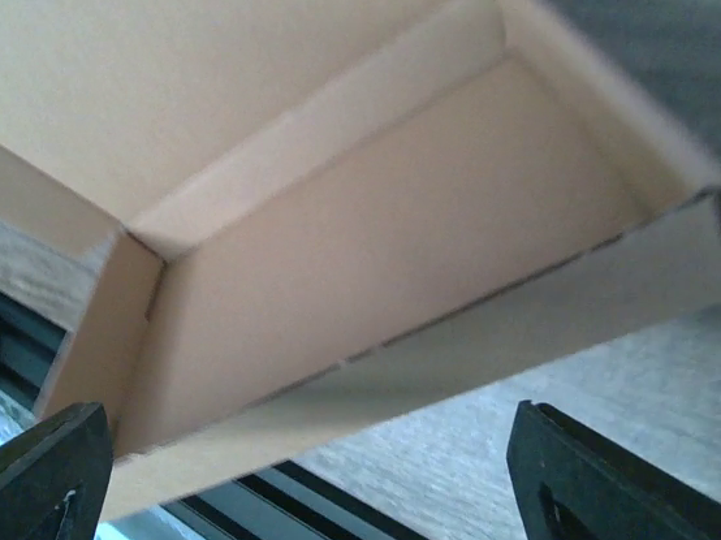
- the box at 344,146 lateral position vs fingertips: right by 1.5 centimetres
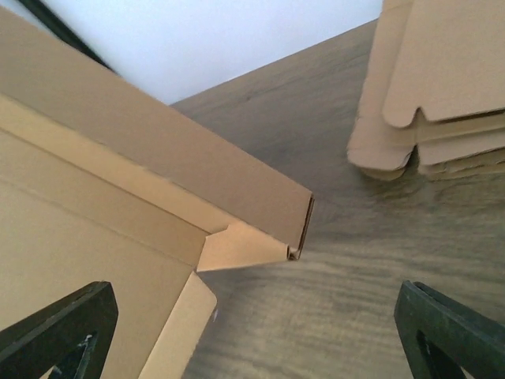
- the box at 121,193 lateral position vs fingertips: left by 9.2 centimetres
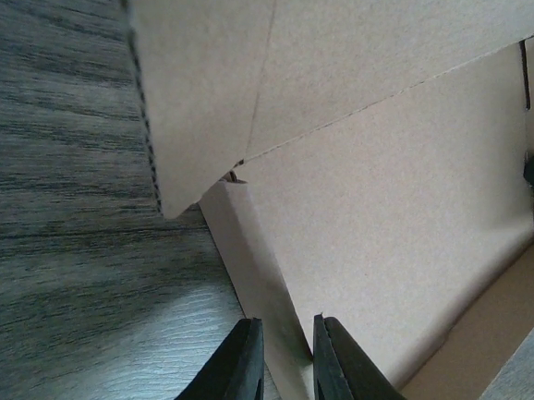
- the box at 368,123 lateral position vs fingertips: right by 3.0 centimetres
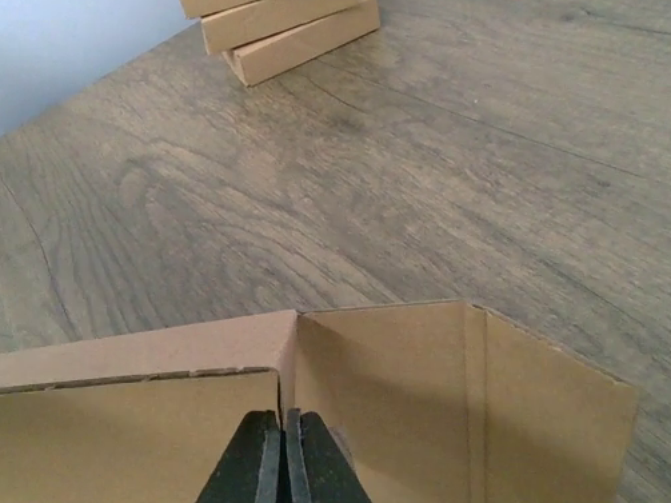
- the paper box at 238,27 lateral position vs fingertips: left by 3.6 centimetres
